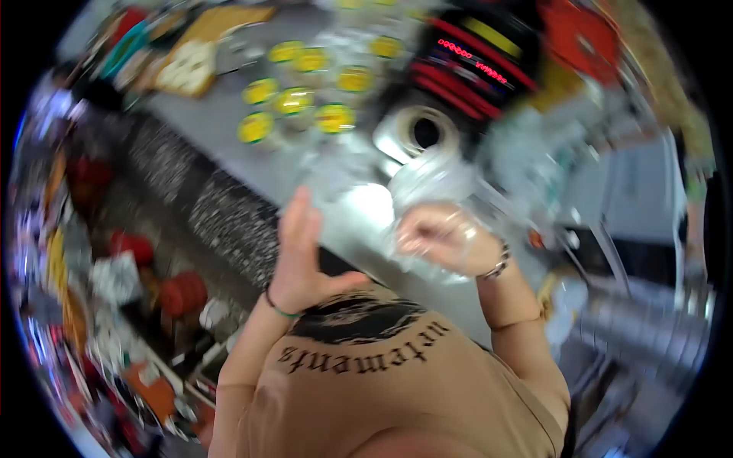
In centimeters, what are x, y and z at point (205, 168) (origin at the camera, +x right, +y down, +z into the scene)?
(-115.1, -46.2, 135.3)

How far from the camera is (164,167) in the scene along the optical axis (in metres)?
1.27

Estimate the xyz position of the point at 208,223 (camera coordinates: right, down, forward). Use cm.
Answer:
(-110.5, -6.6, 137.4)

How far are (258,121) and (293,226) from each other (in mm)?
419

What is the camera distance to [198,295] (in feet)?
4.13

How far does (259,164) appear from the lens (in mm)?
621

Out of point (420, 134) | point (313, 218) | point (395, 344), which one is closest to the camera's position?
point (313, 218)

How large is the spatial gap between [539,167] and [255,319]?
0.70m

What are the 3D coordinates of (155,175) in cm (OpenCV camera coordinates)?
(-164.7, -44.8, 123.9)

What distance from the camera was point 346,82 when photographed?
467 millimetres

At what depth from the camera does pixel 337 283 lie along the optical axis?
25.5 cm

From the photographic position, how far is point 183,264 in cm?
129.7

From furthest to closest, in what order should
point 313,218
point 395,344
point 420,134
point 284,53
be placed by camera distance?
point 420,134 → point 284,53 → point 395,344 → point 313,218

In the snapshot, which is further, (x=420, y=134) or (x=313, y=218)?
(x=420, y=134)

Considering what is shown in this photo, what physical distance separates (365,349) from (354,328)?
1.51 inches

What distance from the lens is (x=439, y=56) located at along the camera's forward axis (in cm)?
29.3

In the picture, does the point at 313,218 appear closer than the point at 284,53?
Yes

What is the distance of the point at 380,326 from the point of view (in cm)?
26.3

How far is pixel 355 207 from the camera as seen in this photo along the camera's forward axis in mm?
607

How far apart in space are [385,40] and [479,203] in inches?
20.46

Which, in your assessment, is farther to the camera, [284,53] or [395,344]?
[284,53]

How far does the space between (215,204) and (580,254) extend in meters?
1.98

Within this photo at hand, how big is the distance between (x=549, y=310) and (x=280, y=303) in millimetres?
907
